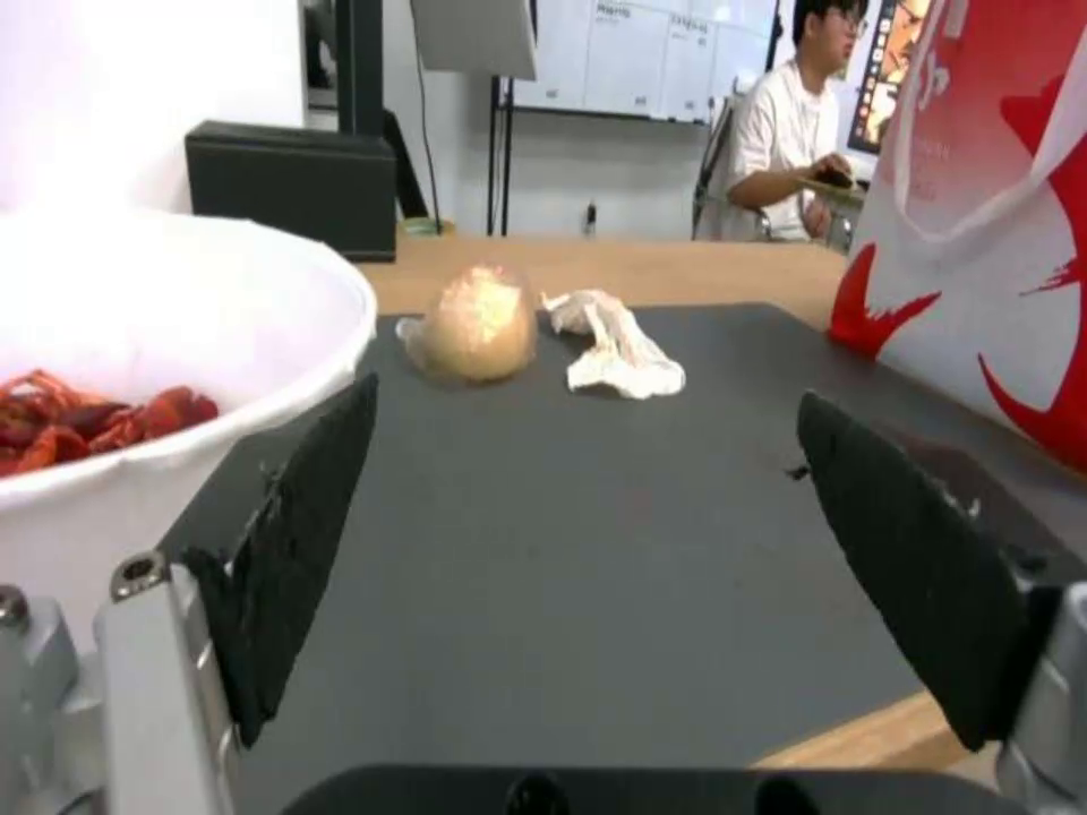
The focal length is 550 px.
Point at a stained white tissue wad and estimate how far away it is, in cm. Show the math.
Location: (624, 360)
Edges: (605, 293), (624, 396)
Span in the image = √((624 − 605)² + (396 − 293)²) = 105 px
Real span ≈ 8.6 cm
Distance = focal length × real span / span in the image = 550 × 8.6 / 105 = 45.0 cm
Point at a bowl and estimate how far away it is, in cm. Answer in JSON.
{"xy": [134, 303], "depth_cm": 29.1}
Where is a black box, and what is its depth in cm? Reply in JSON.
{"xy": [318, 185], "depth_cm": 57.5}
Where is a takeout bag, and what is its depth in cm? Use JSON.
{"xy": [960, 292], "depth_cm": 42.5}
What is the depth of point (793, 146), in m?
2.14
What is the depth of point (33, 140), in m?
0.58
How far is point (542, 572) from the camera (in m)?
0.27
